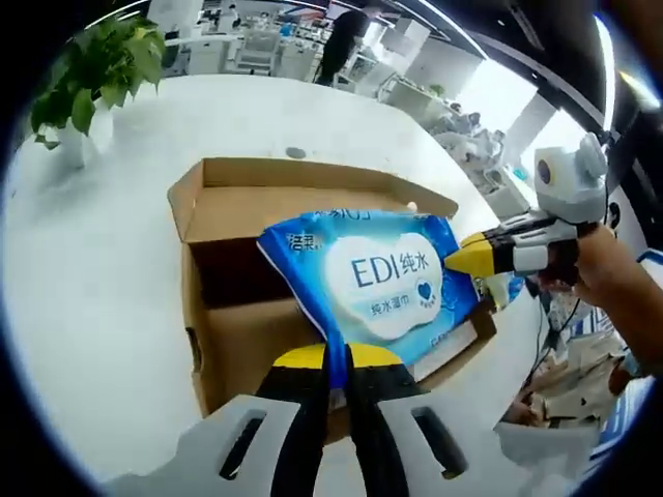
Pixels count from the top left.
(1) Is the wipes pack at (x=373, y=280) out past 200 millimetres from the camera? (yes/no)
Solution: no
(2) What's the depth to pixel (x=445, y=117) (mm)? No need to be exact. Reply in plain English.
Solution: 3229 millimetres, roughly.
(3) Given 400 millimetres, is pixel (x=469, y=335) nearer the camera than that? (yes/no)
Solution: yes
